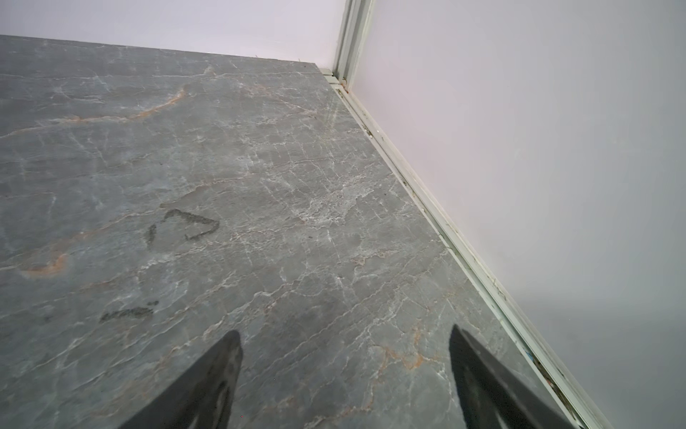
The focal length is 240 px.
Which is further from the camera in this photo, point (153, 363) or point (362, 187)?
point (362, 187)

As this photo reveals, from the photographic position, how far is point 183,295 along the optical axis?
0.548 feet

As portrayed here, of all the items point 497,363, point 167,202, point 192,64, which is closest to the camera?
point 497,363

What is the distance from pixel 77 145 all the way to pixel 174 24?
0.23 m

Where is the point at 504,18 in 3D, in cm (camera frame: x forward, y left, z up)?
(26.0, -17.3, 19.2)

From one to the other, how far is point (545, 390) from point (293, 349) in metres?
0.20

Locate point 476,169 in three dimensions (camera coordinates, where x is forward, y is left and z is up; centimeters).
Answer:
(31.0, -17.0, 4.8)

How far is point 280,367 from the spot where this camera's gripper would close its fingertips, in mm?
89

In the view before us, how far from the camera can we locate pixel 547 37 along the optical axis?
233mm

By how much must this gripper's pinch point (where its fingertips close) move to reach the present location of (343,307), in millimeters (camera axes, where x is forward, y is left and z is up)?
(98, 1, -23)

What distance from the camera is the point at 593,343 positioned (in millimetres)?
233

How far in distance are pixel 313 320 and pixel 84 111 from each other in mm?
296

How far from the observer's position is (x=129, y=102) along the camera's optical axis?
0.26 meters

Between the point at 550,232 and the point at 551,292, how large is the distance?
2.44 inches

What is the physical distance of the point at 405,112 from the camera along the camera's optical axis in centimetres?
38.8

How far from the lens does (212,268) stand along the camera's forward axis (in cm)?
18.3

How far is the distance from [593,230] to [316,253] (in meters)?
0.26

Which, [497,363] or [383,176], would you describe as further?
[383,176]

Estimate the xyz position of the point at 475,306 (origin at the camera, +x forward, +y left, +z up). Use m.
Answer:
(0.227, -0.124, -0.086)

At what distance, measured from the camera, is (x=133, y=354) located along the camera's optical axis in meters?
0.14

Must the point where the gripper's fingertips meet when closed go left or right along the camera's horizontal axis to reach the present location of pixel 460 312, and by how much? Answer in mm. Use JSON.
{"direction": "right", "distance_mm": 105}

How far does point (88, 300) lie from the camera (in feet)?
0.49

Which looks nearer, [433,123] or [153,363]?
[153,363]

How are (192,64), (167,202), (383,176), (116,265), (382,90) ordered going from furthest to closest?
(382,90) → (192,64) → (383,176) → (167,202) → (116,265)

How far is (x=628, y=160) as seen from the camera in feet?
0.67

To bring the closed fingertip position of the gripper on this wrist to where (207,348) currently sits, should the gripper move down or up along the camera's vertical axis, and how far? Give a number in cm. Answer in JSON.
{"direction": "down", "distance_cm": 3.2}

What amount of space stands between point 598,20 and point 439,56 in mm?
157
